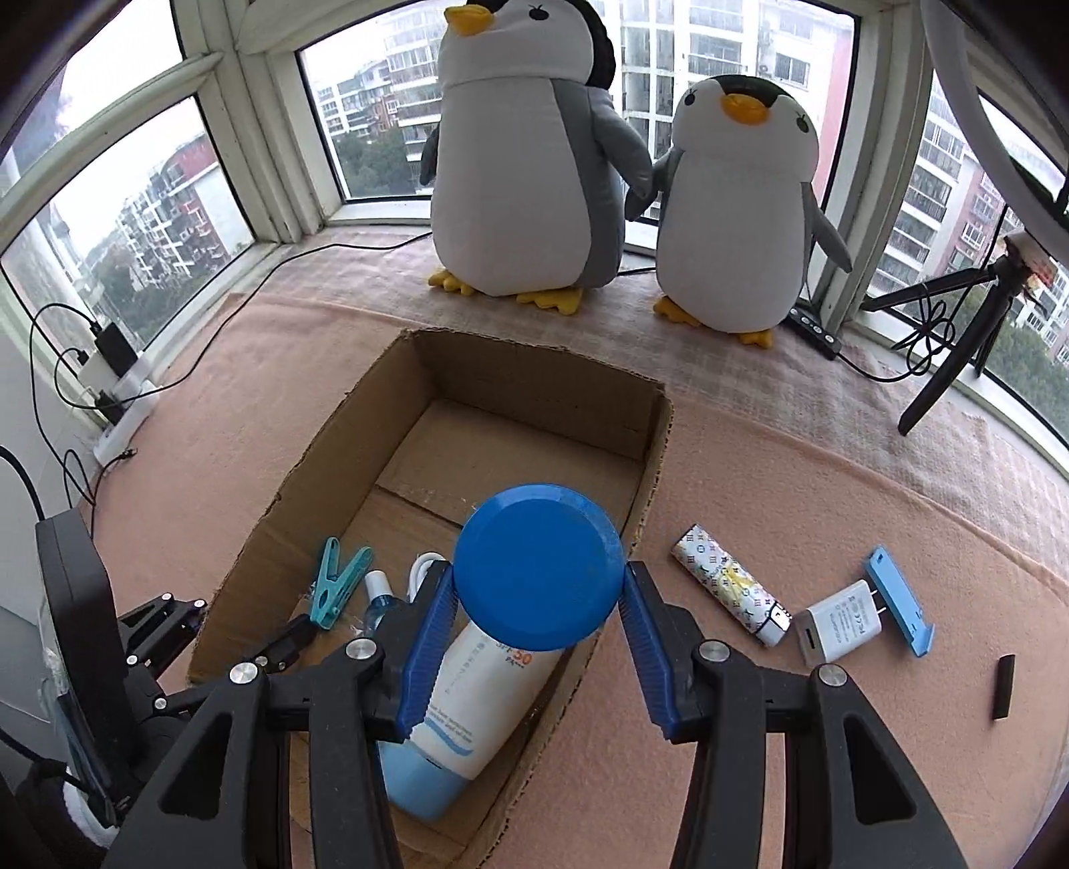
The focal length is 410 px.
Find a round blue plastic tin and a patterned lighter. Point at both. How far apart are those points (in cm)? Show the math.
Round blue plastic tin: at (540, 556), depth ≈ 11.2 cm
Patterned lighter: at (699, 553), depth ≈ 20.7 cm
Difference in the image plane ≈ 9.0 cm
Depth difference = 20.7 − 11.2 = 9.5 cm
Distance = √(difference in the image plane² + depth difference²) = √(9.0² + 9.5²) = 13.1 cm
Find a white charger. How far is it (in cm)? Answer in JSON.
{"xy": [844, 619], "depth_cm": 16.5}
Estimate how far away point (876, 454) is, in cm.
24.0
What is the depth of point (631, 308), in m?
0.33
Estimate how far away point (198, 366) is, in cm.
36.5
